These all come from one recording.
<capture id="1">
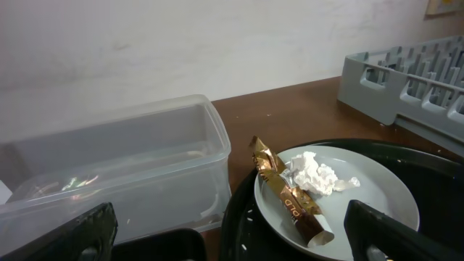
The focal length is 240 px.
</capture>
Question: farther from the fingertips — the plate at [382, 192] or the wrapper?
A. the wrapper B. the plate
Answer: B

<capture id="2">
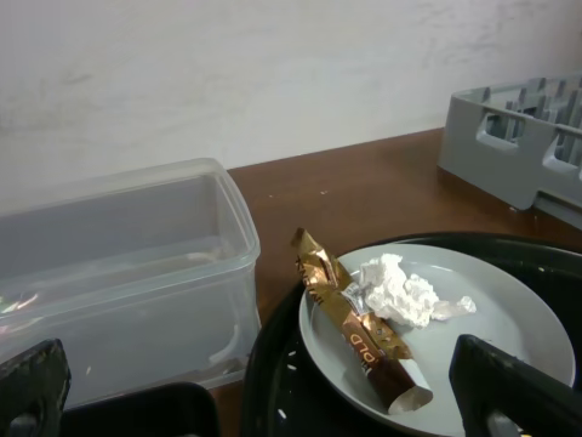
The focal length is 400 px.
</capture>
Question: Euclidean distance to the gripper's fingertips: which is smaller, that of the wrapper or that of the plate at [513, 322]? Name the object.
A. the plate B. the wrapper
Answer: B

